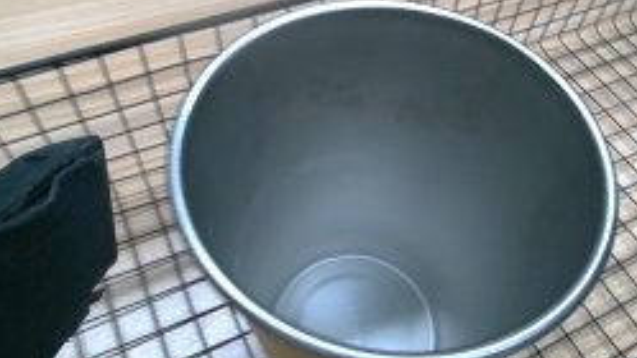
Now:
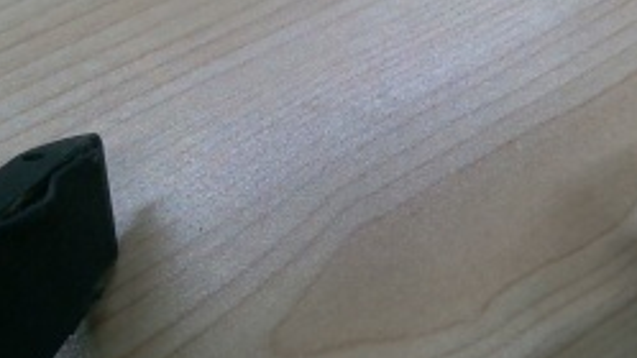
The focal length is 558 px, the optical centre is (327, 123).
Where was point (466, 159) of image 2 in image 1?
out of view
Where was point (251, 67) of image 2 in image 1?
out of view
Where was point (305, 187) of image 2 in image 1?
out of view
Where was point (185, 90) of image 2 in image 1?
out of view
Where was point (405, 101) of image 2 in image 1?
out of view
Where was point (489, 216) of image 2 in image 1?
out of view
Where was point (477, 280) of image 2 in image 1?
out of view
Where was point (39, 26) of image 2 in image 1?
out of view
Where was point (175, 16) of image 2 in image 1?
out of view
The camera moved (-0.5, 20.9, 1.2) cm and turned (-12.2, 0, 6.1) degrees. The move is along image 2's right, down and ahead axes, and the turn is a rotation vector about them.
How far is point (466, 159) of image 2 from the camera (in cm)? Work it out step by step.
Same point in image 1: out of view, so can't triangulate
Depth ≈ 10.5 cm
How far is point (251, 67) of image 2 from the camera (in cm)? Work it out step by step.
Same point in image 1: out of view, so can't triangulate
Depth ≈ 11.4 cm
